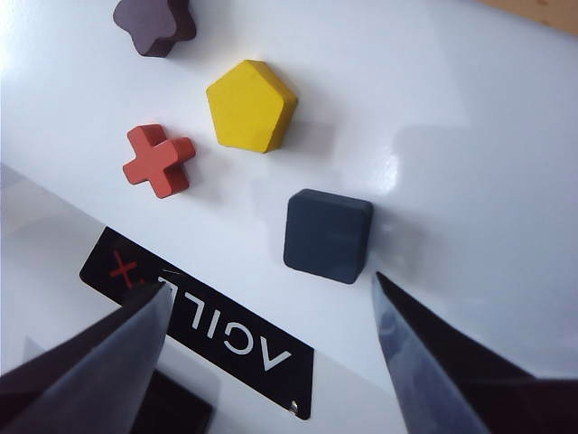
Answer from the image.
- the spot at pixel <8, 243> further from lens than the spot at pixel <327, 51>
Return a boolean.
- true
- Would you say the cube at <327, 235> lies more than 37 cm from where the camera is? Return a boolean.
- false
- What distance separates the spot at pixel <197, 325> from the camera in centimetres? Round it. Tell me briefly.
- The depth is 28 cm.
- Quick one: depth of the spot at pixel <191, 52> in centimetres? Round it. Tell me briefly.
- I'd say 17 cm.
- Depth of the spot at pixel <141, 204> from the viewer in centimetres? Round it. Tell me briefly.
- 21 cm.
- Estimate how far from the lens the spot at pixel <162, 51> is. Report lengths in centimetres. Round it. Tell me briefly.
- The spot at pixel <162, 51> sits about 17 cm away.
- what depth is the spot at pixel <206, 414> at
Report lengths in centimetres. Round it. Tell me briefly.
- Maybe 30 cm.
